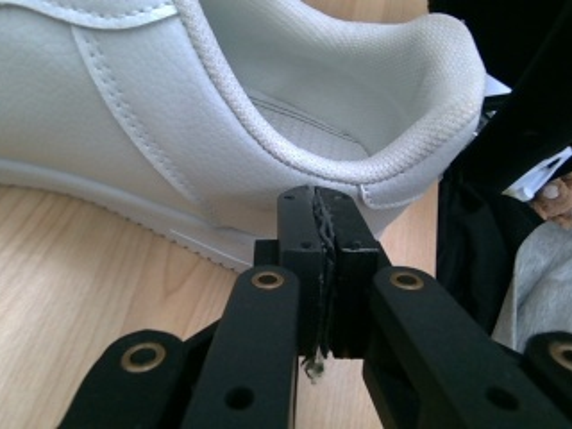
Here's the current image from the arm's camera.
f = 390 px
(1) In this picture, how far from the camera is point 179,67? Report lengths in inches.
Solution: 3.5 inches
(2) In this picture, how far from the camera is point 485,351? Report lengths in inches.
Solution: 2.2 inches
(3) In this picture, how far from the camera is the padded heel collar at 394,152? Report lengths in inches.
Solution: 4.5 inches
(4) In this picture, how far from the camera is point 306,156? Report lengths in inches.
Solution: 4.3 inches
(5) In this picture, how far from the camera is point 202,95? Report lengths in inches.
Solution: 3.8 inches
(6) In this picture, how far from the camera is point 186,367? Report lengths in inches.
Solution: 2.4 inches
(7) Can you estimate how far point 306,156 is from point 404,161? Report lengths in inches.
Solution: 1.1 inches
